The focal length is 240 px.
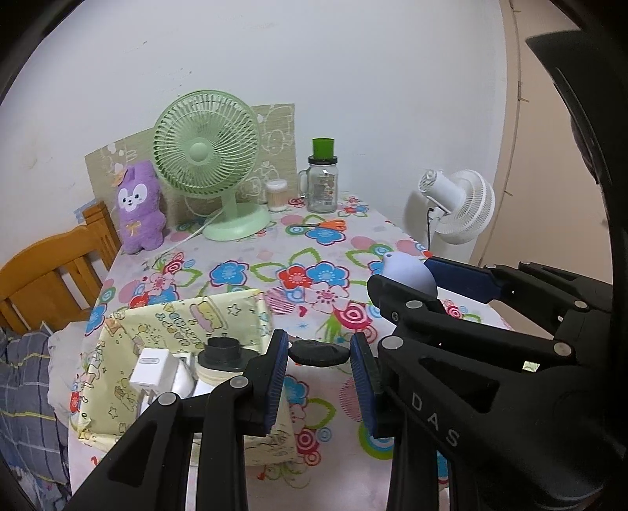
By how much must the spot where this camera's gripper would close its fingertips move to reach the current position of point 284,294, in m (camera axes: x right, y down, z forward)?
(-0.049, -0.005, 0.241)

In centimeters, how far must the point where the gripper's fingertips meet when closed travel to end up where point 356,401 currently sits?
15.7

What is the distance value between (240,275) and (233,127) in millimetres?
262

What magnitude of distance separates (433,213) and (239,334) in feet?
2.436

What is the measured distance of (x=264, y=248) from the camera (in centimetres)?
47.8

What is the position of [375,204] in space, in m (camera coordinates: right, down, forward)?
(0.210, -0.251, 0.823)

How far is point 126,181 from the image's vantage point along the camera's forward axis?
423 mm

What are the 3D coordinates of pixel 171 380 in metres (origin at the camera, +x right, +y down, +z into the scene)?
(-0.145, 0.105, 0.194)

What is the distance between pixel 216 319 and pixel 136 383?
0.371 feet

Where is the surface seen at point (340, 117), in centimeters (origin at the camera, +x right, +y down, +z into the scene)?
(7.1, -45.7, 59.1)

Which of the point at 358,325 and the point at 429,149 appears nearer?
the point at 358,325

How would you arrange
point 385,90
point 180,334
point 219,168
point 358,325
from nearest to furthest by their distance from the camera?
point 180,334 < point 358,325 < point 219,168 < point 385,90

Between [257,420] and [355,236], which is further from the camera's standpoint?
[355,236]

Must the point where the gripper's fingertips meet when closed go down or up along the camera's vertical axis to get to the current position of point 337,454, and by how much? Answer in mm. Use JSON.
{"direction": "down", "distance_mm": 143}

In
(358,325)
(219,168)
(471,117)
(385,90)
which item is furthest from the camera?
(471,117)

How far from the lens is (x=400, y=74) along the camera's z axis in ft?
1.766

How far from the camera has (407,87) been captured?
57.5 centimetres

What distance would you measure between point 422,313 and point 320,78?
686mm

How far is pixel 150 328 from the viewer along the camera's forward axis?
0.224 metres

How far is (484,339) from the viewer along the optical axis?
61 millimetres

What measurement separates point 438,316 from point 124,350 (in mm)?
309

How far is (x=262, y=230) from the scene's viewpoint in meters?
0.536

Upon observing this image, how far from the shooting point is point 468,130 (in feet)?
2.450

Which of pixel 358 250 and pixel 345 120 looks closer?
pixel 358 250

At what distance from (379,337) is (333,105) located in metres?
0.617

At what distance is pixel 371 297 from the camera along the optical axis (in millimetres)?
138

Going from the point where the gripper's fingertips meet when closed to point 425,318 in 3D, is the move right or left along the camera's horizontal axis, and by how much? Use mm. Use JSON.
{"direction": "right", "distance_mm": 40}
